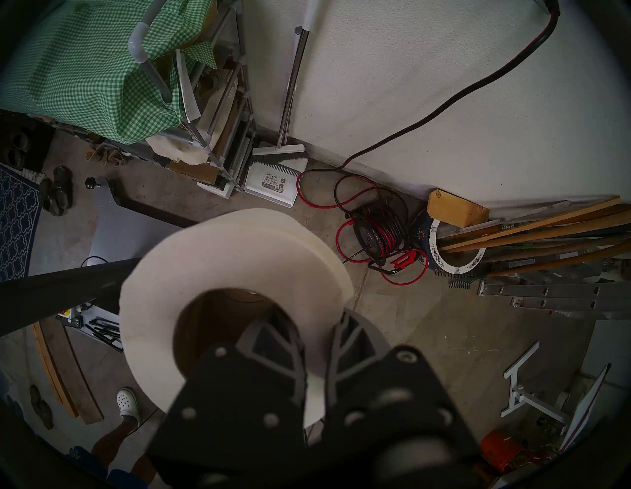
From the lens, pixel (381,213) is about 114.2 cm away.
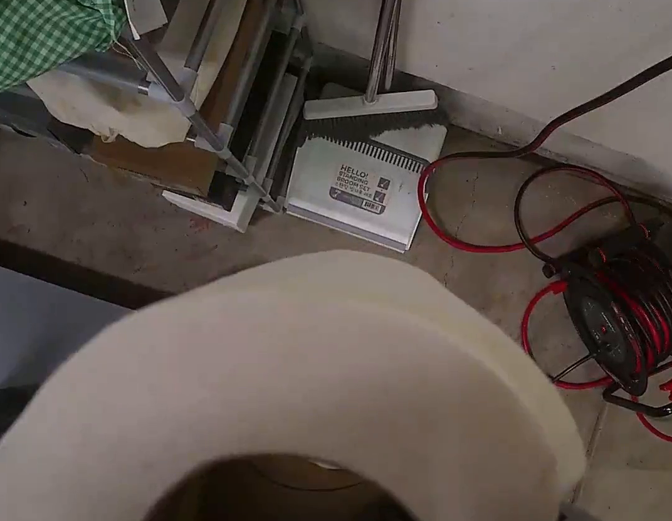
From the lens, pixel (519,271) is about 129.3 cm away.
